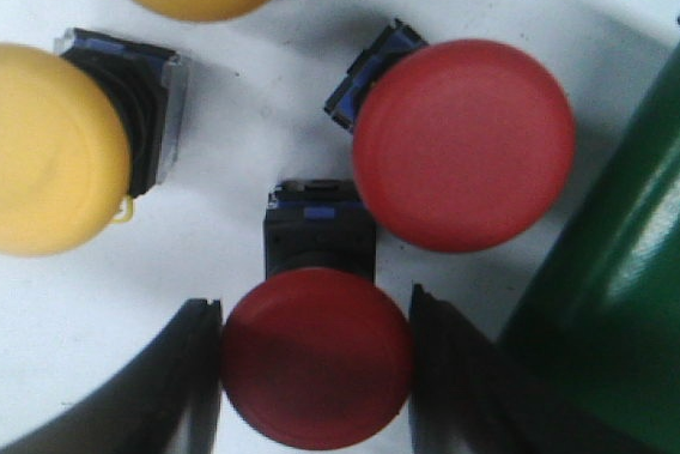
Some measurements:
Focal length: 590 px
1. Any idea how wide the cap near column 465, row 129 is?
The cap near column 465, row 129 is roughly 3.8 cm across.
